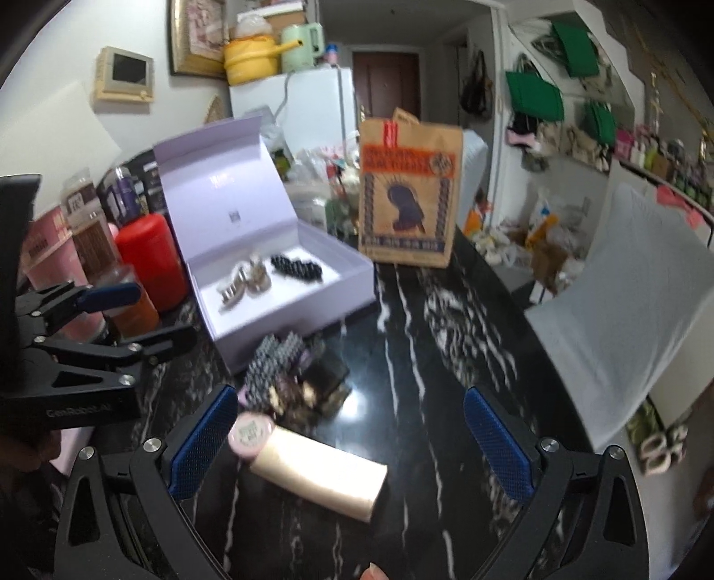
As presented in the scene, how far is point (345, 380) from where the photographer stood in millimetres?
288

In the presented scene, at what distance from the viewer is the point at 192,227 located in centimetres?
40.6

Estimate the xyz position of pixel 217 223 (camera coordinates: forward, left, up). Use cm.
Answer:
(42.5, 23.6, 14.3)

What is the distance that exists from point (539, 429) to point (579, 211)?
2.17 m

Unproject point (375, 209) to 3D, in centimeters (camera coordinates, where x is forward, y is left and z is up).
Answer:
(41.0, -3.6, 14.8)

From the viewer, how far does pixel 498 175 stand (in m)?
1.65

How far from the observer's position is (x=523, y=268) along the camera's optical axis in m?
1.68

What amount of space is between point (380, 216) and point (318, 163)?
279 millimetres

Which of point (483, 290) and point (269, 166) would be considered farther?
point (269, 166)

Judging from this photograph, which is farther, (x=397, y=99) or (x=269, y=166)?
(x=397, y=99)

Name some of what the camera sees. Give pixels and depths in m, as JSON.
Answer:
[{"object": "open lilac box", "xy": [357, 280], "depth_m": 0.353}, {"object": "pink cap", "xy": [251, 436], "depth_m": 0.216}, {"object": "brown paper bag", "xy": [408, 196], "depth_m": 0.385}, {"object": "red canister", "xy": [154, 259], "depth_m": 0.342}, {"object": "black beaded clip", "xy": [296, 268], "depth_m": 0.428}, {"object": "checked bow clip", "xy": [273, 363], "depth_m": 0.257}]

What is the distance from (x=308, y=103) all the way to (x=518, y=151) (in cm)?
155.7

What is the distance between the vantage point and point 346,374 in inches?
10.62

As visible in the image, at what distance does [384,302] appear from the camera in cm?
38.5

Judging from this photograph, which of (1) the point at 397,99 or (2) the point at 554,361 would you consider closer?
(2) the point at 554,361

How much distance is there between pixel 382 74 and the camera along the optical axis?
2726 millimetres

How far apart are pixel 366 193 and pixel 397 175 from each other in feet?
0.19

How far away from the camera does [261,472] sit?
17.7 centimetres
